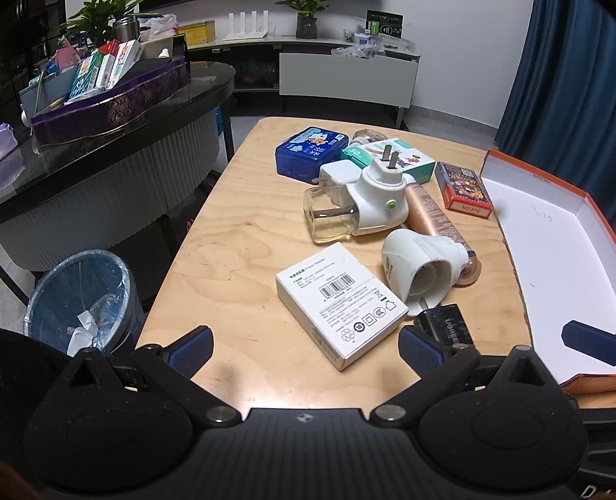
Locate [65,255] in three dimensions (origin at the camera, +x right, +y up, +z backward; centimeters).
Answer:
(-40.0, 1.5, -35.1)

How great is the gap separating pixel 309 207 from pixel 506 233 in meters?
0.23

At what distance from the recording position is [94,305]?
0.41m

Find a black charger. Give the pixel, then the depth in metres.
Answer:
(447, 327), 0.164 metres

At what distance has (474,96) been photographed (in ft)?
4.38

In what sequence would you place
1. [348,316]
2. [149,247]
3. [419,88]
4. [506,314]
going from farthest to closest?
1. [419,88]
2. [149,247]
3. [506,314]
4. [348,316]

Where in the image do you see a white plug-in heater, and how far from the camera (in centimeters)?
[420, 265], 16.1 centimeters

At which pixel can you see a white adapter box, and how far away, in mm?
(341, 304), 168 mm

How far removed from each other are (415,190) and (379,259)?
0.08 metres

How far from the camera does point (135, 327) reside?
34.0cm

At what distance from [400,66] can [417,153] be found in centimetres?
101.2

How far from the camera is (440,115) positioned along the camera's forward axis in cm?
150.7

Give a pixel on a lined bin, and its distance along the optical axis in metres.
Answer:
(83, 304), 0.398 metres

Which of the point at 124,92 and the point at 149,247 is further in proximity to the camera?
the point at 149,247

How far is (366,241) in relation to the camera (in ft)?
0.81

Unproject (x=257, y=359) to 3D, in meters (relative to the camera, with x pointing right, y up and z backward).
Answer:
(-0.030, -0.060, -0.170)

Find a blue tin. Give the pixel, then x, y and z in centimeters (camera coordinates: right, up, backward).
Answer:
(310,154), at (0.4, 11.4, -28.1)

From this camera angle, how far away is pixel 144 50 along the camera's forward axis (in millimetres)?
406

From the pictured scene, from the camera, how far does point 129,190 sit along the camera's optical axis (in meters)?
0.41

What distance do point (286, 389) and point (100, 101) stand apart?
0.42 m

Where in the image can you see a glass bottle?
(327,221)

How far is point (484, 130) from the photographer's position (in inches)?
58.79

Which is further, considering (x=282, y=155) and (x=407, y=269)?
(x=282, y=155)
